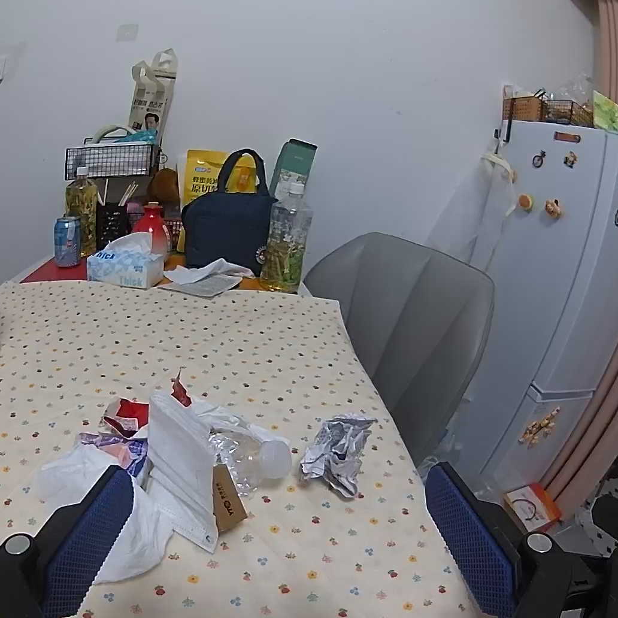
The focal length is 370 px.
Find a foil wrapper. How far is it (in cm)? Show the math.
Pixel: (332, 457)
Opposite edges: (327, 483), (346, 414)
Span in pixels = sqrt((346 - 327)^2 + (483 - 414)^2) = 72 px
Real span ≈ 6.5 cm
Distance = focal length * real span / span in pixels = 370 * 6.5 / 72 = 33.4 cm
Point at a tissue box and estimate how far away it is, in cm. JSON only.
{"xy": [126, 268], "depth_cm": 64.0}
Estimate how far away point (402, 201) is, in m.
1.127
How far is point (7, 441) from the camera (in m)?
0.291
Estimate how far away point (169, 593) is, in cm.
21.4
